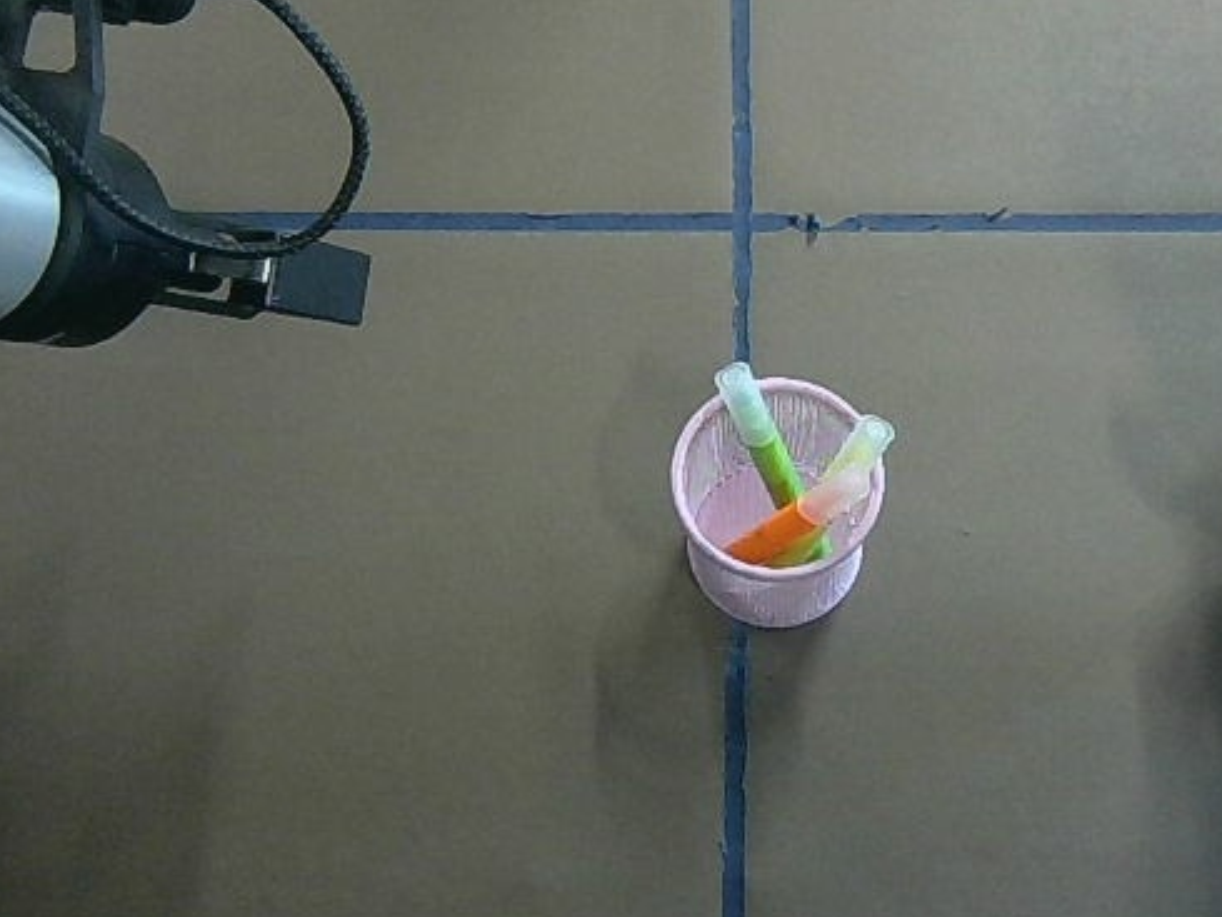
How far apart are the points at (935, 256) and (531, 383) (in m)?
0.21
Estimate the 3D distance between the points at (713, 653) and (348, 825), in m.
0.18
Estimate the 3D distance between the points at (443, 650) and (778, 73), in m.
0.35
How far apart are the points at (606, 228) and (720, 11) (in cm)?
14.3
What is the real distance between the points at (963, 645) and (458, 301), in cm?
30.7
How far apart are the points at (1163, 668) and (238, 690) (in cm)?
43.1
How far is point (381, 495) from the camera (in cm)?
84.6
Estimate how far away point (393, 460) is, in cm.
85.4
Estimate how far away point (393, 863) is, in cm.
78.4
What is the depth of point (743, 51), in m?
0.93
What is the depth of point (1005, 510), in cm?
84.6
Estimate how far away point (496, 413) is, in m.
0.86
